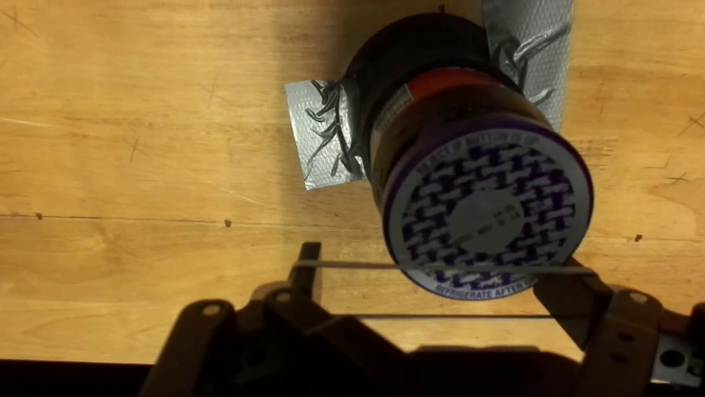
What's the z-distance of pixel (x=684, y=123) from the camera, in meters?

0.247 meters.

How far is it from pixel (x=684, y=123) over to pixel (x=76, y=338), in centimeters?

47.6 centimeters.

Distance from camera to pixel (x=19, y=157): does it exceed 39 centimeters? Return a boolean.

False

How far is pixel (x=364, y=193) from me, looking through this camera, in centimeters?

27.5 centimeters.

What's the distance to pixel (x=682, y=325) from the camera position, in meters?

0.111 meters.

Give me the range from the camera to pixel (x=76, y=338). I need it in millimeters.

343 millimeters.

